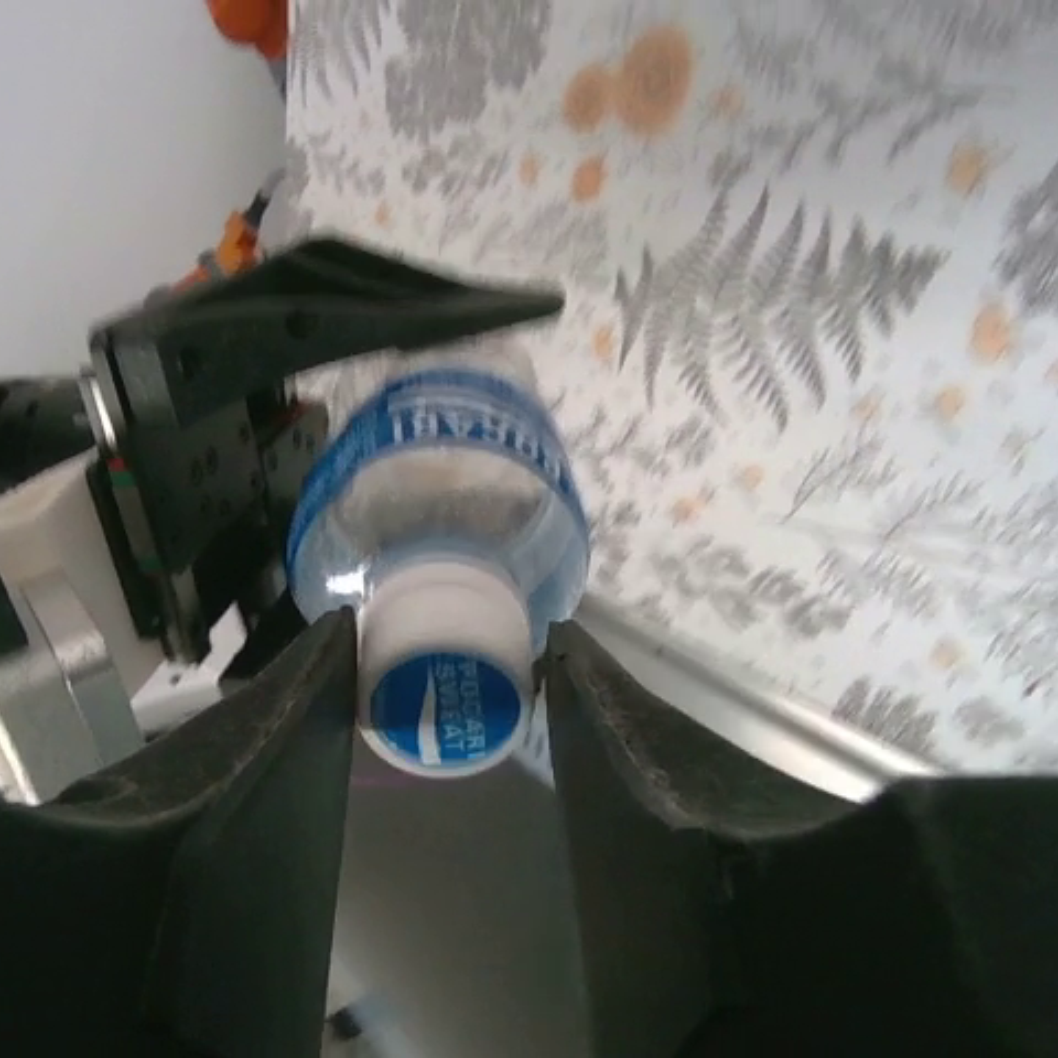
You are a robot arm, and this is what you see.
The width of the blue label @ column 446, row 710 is 0.9 inches.
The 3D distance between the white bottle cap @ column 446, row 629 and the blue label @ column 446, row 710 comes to 0.5 inches.
